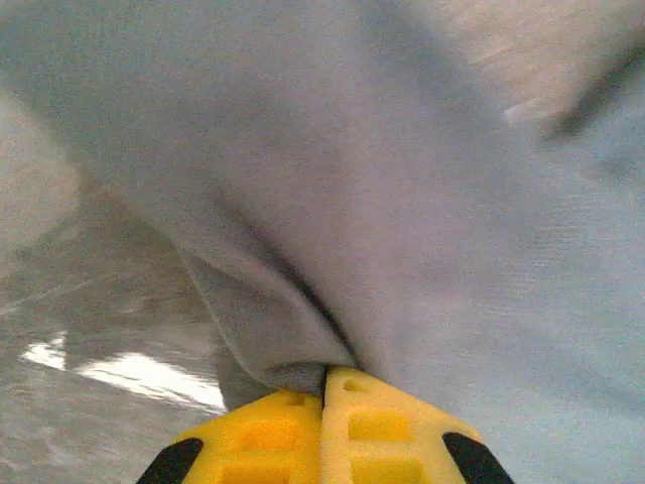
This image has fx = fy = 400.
1. Which one is farther, camera-wise: point 42,128 or point 449,212?
(A) point 449,212
(B) point 42,128
(A)
2. So how far away from us is point 235,317 in this picture?
(A) 0.116 m
(B) 0.286 m
(C) 0.182 m
(D) 0.074 m
(A)
3. Is point 60,167 set back farther from the camera than point 536,450?
(A) No
(B) Yes
(A)
4. Based on this photo, what's the distance between point 60,167 and point 21,433?
(A) 0.048 m
(B) 0.075 m
(B)
5. In this picture, how far from the camera is point 276,250?
(A) 0.253 m
(B) 1.157 m
(C) 0.118 m
(D) 0.541 m
(C)
6. Please report the distance between the lens and point 21,433.
(A) 0.037 m
(B) 0.190 m
(C) 0.064 m
(D) 0.110 m
(D)
7. What's the spatial distance between point 42,128 and point 235,317?
(A) 0.144 m
(B) 0.034 m
(C) 0.070 m
(C)
